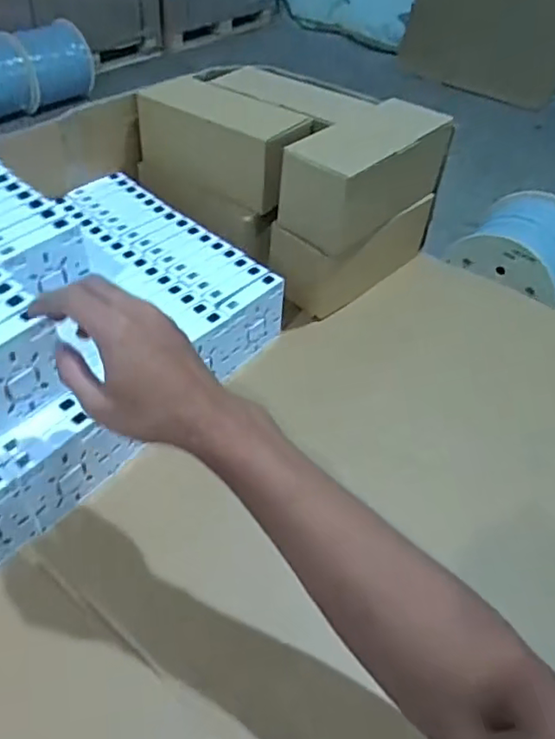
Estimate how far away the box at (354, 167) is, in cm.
71.4
